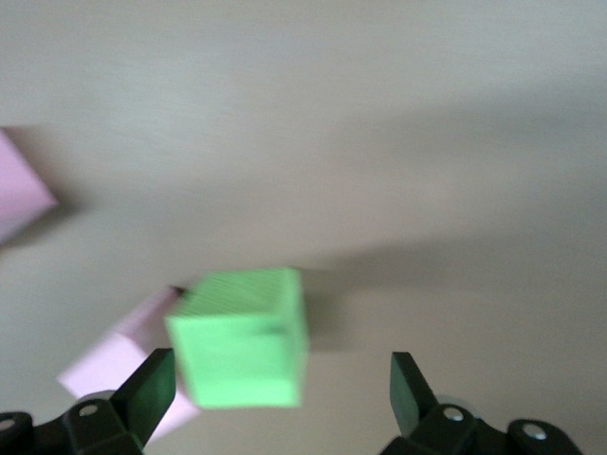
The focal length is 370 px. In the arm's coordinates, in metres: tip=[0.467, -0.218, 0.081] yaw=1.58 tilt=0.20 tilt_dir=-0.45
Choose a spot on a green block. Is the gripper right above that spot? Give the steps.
Green block: pixel (242, 352)
Spot straight below the gripper: (291, 336)
Gap right in the image: about -0.026 m
Gap up in the image: about -0.009 m
Image right, in the arm's axes = (cos(yaw), sin(yaw)) = (cos(1.58), sin(1.58)) = (-0.009, 1.000)
Image up, in the arm's axes = (-sin(yaw), cos(yaw)) = (-1.000, -0.009)
Move = gap right * image right + gap up * image up = -0.026 * (-0.009, 1.000) + (-0.009) * (-1.000, -0.009) = (0.009, -0.026) m
Goal = tip + move = (0.467, -0.218) + (0.009, -0.026) = (0.476, -0.244) m
Length of the move = sqrt(0.009^2 + (-0.026)^2) = 0.028 m
Lined up (within 0.02 m)? 0.028 >= 0.02, so no
